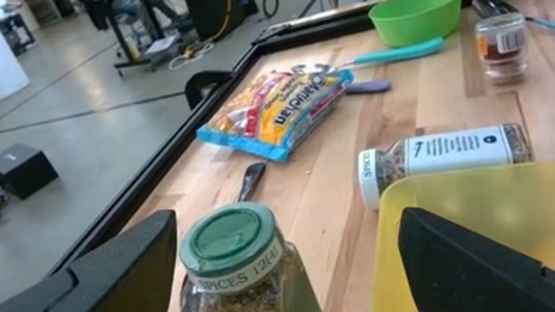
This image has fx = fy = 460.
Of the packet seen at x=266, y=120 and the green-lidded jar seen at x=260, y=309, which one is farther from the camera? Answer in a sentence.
Looking at the green-lidded jar seen at x=260, y=309 and the packet seen at x=266, y=120, the one further back is the packet.

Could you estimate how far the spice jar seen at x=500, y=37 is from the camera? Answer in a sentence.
In this image, the depth of the spice jar seen at x=500, y=37 is roughly 407 mm.

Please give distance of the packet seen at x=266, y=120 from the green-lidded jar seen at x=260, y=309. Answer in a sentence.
The packet seen at x=266, y=120 and the green-lidded jar seen at x=260, y=309 sit about 282 mm from each other.

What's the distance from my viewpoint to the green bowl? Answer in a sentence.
The green bowl appears at a camera distance of 554 mm.

